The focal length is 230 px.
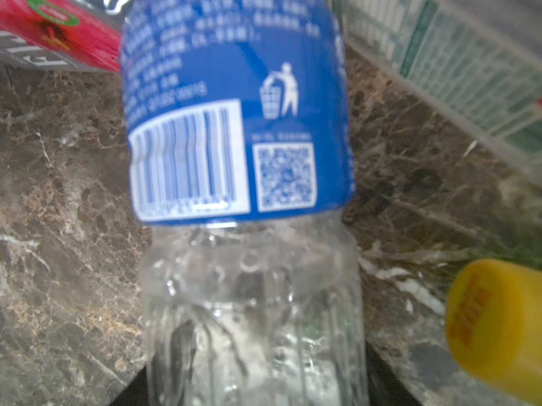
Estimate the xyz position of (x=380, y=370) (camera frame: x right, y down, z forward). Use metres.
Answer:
(0.031, 0.045, 0.066)

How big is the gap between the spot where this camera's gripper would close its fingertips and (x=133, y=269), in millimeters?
81

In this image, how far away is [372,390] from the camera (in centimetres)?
6.1

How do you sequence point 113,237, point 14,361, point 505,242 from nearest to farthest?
point 505,242 < point 113,237 < point 14,361

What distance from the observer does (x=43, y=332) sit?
0.481 ft

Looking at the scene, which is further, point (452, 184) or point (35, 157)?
point (35, 157)

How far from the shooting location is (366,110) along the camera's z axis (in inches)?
3.68

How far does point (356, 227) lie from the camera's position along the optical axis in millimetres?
96

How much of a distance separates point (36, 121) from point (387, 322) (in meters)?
0.224

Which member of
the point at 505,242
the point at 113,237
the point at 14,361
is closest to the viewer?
the point at 505,242

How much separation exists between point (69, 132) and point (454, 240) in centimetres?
20.4

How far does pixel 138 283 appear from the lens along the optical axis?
12.5 centimetres

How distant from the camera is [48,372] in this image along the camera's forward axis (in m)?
0.147

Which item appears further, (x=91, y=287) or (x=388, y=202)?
(x=91, y=287)

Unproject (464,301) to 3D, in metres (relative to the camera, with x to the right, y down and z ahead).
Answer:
(0.056, 0.027, 0.068)

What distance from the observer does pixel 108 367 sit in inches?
5.26

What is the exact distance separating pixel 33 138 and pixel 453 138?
0.229 meters

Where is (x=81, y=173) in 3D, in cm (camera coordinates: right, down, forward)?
(-11.3, -1.7, 13.3)

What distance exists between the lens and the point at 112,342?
13.2 centimetres

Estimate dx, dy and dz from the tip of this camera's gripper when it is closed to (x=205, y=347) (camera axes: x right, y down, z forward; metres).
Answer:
(-0.010, -0.021, -0.046)

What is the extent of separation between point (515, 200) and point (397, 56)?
0.065 metres

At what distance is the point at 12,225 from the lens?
150 mm

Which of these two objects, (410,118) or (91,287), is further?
(91,287)

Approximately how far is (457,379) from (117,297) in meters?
0.165

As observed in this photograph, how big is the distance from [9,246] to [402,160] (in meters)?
0.243

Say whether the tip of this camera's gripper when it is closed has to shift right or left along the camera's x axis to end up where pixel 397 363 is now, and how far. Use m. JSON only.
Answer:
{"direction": "right", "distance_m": 0.055}

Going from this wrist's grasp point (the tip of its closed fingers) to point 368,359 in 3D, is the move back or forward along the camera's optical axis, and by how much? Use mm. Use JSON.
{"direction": "back", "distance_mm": 25}
